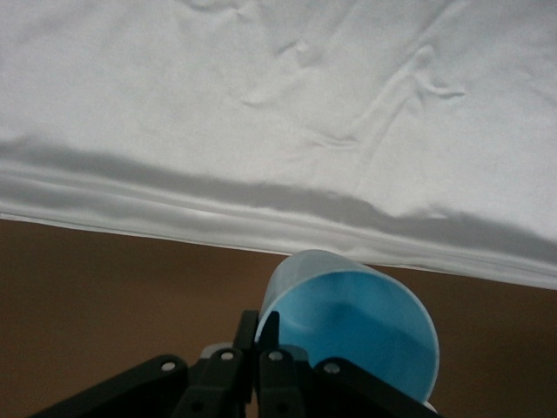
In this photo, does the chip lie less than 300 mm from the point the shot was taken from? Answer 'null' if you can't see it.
null
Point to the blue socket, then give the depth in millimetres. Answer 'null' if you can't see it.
null
